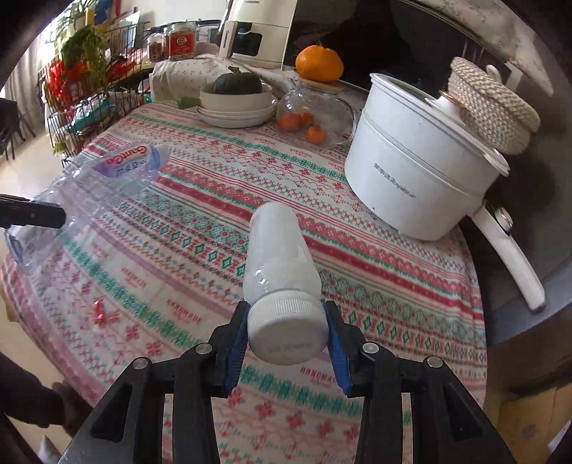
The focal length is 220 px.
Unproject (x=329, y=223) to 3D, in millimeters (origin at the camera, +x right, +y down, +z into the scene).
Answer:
(53, -36, 278)

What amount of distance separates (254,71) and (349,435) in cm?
67.3

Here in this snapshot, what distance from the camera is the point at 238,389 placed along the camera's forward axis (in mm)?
158

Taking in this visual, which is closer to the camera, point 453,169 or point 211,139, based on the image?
point 453,169

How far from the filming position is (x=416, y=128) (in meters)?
0.173

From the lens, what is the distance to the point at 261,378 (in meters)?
0.167

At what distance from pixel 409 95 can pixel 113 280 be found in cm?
36.6

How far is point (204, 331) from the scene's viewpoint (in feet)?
0.594

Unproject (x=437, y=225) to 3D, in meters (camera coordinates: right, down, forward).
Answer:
(0.203, -0.034, 0.248)

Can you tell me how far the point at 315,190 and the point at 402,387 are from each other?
281mm

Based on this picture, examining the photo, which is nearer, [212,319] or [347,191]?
[212,319]

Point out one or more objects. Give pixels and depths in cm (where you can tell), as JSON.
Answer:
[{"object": "white electric cooking pot", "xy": [418, 171], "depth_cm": 20.2}, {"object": "small frosted white plastic bottle", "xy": [279, 250]}]

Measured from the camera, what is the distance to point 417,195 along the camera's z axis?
0.221 metres

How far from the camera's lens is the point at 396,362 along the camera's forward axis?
6.5 cm

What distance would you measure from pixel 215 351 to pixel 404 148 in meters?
0.250

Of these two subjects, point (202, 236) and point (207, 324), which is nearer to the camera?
point (207, 324)

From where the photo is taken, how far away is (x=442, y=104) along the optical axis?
7.33 inches

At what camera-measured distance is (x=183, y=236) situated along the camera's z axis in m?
0.229
